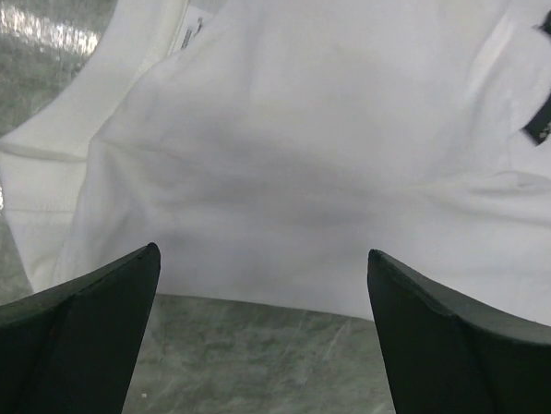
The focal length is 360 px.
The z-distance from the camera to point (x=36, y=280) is 17.3 cm.
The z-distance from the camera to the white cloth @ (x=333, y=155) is 20.1 cm.
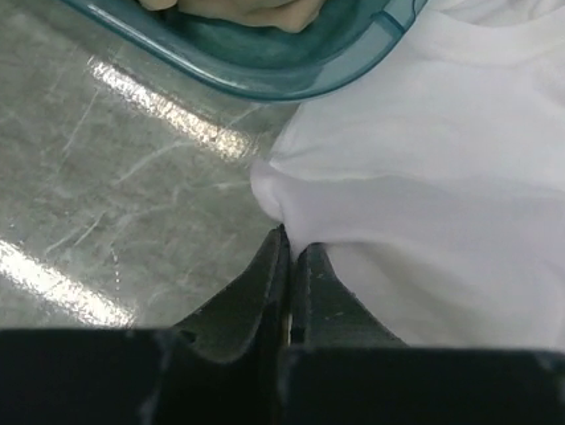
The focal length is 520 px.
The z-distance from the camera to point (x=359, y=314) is 8.8 cm.
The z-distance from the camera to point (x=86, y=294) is 31.4 cm.
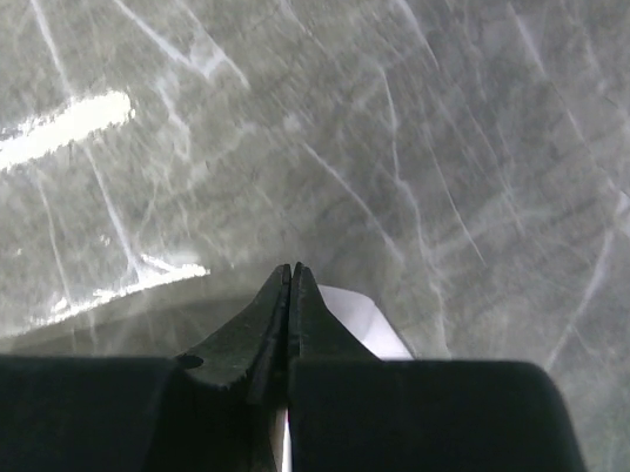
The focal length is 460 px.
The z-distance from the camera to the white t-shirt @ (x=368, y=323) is 17.7 cm.
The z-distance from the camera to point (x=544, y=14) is 14.0 cm.
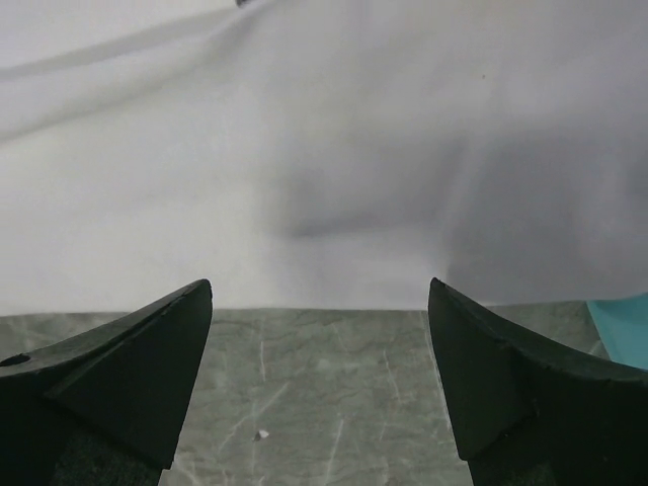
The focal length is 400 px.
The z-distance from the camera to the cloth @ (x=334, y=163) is 15.8 cm.
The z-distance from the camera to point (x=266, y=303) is 19.9 cm.
